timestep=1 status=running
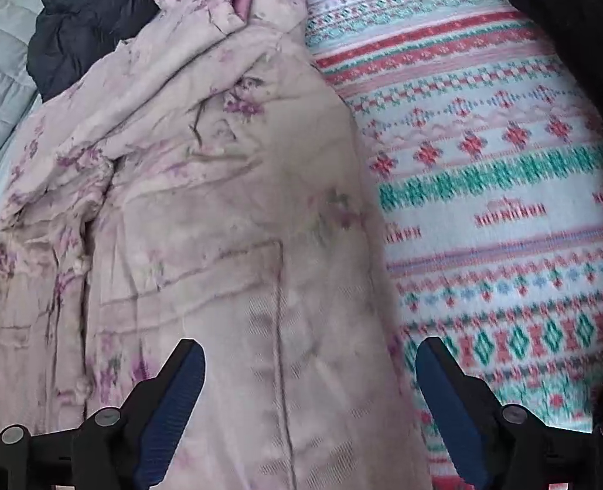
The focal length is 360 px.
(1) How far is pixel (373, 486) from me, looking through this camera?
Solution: Roughly 109 millimeters.
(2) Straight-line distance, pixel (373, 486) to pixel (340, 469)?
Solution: Roughly 14 millimeters.
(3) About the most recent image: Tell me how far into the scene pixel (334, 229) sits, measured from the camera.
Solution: Roughly 158 millimeters.
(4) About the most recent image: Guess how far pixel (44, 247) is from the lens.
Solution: Roughly 307 millimeters.
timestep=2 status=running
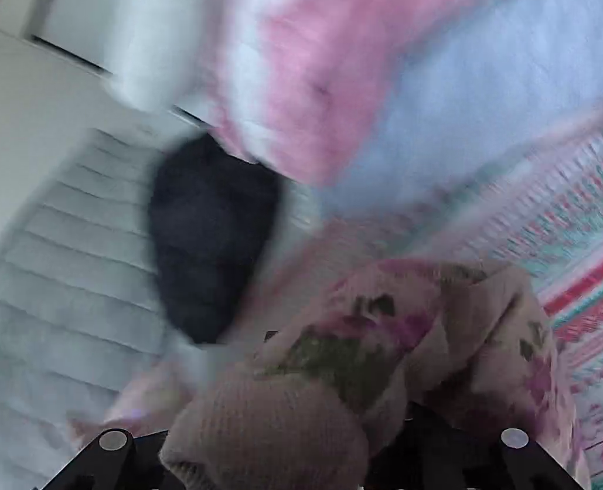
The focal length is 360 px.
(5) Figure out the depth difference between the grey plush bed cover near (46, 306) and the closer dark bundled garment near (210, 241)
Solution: Roughly 198 millimeters.
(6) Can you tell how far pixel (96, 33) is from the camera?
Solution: Roughly 1585 millimeters.
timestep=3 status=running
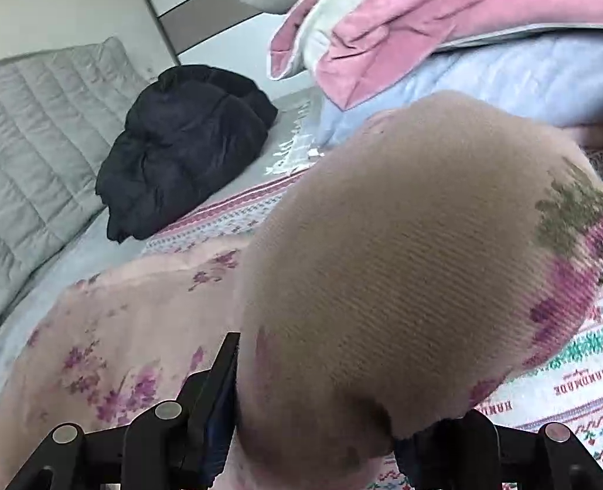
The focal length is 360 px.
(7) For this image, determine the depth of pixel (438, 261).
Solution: Roughly 58 millimeters.
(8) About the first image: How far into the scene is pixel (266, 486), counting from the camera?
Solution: Roughly 126 millimeters.
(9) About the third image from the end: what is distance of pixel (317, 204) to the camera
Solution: Roughly 168 millimeters.
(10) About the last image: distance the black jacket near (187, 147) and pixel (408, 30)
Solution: Roughly 433 millimeters.
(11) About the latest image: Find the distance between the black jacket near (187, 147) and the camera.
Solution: Roughly 598 millimeters.
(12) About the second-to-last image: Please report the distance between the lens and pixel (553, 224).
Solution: Roughly 242 millimeters.
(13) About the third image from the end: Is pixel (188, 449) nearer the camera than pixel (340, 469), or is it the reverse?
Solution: Pixel (340, 469).
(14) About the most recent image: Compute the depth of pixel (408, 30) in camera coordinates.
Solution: Roughly 289 millimeters.
